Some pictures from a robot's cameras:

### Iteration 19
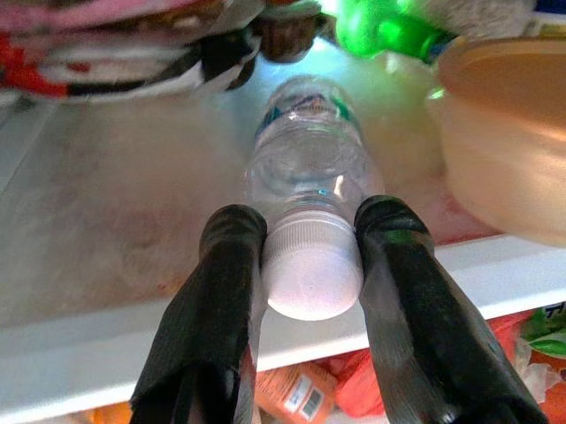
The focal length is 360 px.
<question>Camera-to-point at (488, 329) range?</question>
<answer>0.061 metres</answer>

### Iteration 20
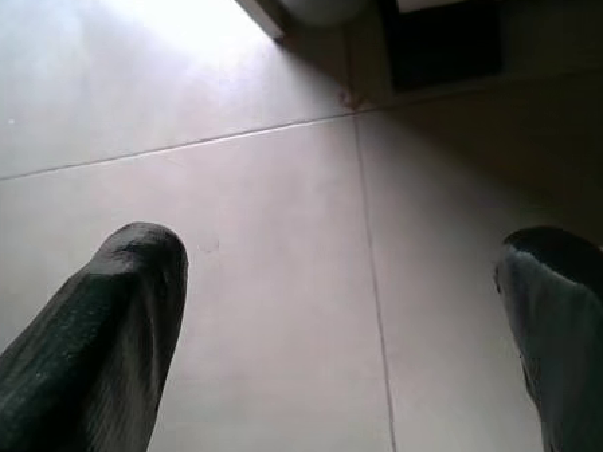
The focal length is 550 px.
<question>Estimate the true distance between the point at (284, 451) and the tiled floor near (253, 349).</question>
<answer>0.124 metres</answer>
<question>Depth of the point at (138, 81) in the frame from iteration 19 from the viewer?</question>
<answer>0.268 metres</answer>
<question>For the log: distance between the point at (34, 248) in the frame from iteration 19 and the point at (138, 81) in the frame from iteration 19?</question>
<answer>0.154 metres</answer>
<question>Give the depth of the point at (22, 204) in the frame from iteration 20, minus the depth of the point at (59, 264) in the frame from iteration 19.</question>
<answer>0.615 metres</answer>
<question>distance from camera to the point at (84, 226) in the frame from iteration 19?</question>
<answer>0.175 metres</answer>
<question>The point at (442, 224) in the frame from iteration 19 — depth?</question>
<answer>0.170 metres</answer>
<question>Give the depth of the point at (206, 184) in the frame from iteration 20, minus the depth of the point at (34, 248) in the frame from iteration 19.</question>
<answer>0.507 metres</answer>
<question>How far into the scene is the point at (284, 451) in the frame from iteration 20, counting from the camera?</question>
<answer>0.637 metres</answer>
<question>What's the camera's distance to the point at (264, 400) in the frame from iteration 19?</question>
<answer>0.275 metres</answer>
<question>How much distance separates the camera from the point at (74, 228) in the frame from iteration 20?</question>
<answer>0.740 metres</answer>
